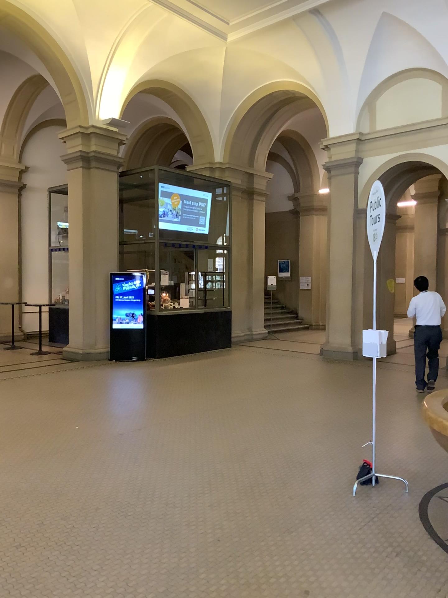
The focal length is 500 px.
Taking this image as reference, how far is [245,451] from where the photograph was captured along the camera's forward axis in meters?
4.73

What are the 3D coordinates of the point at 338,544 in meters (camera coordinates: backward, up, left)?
(-3.12, -1.58, -0.72)

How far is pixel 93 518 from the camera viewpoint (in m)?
3.43

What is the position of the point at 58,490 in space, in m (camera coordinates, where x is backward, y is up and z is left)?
(-3.85, -1.54, 1.28)

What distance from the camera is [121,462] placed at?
444 centimetres

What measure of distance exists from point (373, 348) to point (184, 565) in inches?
83.2

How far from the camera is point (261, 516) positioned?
3.47 meters

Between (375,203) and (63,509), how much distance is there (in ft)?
11.1

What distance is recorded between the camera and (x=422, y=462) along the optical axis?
4.46 metres

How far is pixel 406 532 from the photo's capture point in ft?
10.7

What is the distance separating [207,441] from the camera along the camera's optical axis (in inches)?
196

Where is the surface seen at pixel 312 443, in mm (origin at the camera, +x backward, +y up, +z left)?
(-4883, -1488, -881)

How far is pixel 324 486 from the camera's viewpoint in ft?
13.0

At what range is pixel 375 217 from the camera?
4172mm
